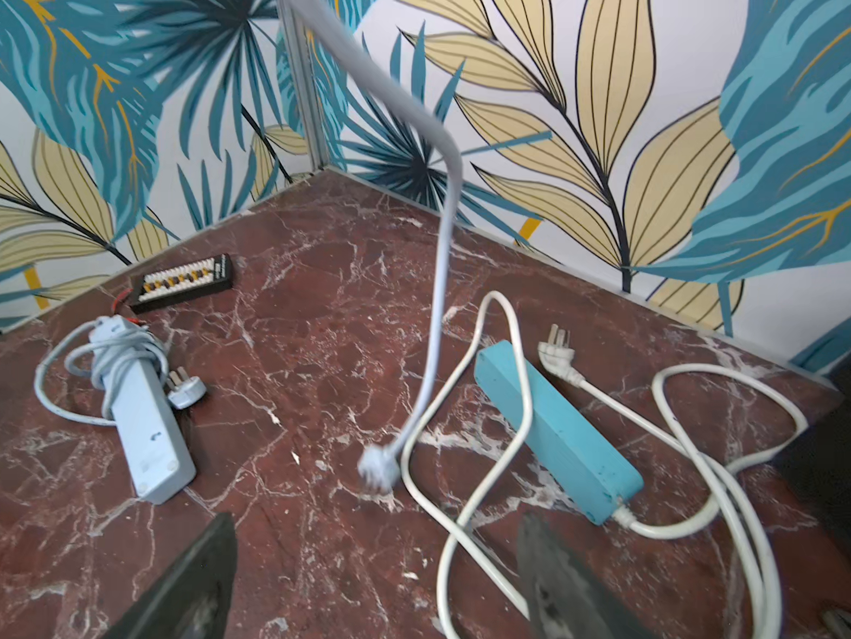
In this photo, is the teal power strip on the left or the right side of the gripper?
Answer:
Right
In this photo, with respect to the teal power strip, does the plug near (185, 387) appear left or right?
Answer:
Left
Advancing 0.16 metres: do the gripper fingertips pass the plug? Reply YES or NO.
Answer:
NO
